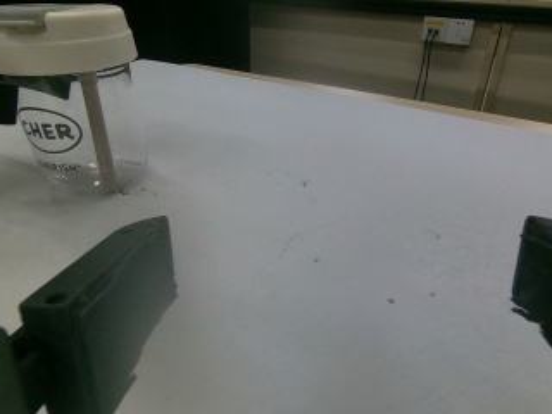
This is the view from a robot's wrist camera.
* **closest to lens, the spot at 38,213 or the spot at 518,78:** the spot at 38,213
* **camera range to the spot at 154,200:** 10.5 inches
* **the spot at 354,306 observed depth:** 7.0 inches
